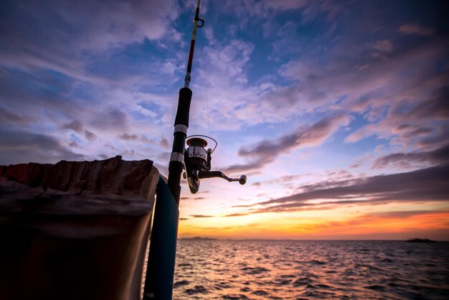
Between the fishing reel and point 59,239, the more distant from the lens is the fishing reel.
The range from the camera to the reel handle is 500 mm.
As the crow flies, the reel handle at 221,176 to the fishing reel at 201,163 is 47 mm.
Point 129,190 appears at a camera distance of 230 mm.
